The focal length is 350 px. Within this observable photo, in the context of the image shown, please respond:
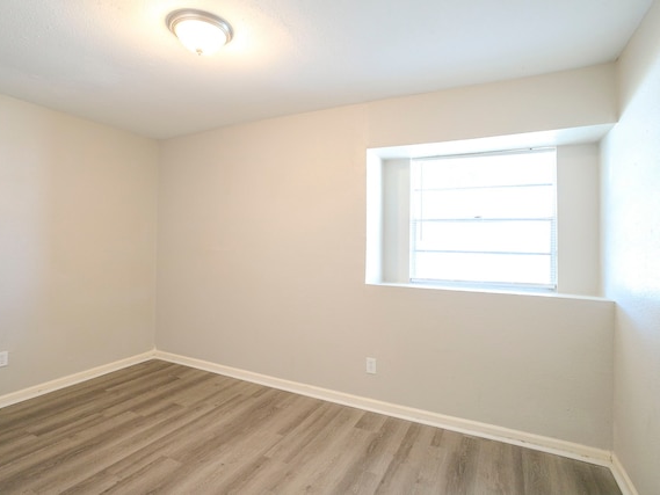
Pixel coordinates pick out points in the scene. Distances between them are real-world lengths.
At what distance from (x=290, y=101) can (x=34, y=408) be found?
321cm

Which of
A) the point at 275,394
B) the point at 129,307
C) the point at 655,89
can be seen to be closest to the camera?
the point at 655,89

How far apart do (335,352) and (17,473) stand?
2169mm

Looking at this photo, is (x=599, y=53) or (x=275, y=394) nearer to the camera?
(x=599, y=53)

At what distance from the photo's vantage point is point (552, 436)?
2.38 meters

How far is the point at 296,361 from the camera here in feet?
10.6

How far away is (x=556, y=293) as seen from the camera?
2669 mm

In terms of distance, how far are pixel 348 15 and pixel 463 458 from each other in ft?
8.72

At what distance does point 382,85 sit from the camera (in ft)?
8.58

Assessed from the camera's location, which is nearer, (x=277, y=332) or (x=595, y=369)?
(x=595, y=369)

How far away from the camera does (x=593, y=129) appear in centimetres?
237

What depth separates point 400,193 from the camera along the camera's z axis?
3.21m

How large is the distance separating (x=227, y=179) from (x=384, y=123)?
1.68m

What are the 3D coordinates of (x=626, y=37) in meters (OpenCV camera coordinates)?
(1.64, -1.16, 2.02)

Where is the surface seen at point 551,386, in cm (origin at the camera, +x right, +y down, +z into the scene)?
(146, 92, 240)

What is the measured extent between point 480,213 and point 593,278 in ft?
2.92

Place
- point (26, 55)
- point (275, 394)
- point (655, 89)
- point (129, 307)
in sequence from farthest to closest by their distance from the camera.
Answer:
1. point (129, 307)
2. point (275, 394)
3. point (26, 55)
4. point (655, 89)

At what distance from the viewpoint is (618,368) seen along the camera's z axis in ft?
7.16

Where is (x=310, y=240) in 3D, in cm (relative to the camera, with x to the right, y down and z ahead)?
(-18, -6, 317)

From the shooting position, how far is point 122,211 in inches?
145

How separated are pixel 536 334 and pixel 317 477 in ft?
5.56

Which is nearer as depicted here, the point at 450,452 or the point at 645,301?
the point at 645,301

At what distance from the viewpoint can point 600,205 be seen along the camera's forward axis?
8.33 ft
